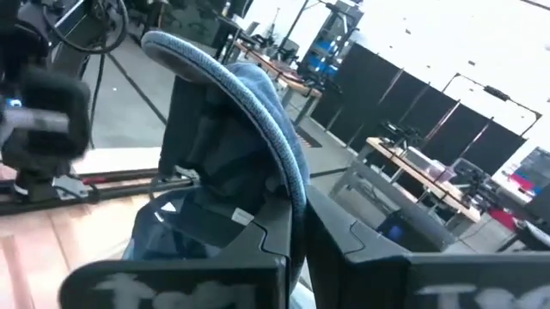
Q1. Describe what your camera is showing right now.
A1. A black gripper holds a dark blue piece of fabric that looks like a cap above a light wooden surface, with a workshop full of desks and equipment tilted in the background.

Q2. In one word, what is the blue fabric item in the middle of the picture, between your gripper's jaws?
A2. Hat

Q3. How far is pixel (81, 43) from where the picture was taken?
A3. 0.46 metres.

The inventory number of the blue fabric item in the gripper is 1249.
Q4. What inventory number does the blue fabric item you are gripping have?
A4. 1249

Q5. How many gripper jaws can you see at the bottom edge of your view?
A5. Two jaws

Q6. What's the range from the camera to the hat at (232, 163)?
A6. 0.13 metres.

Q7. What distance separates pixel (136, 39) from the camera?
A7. 4.22 metres.

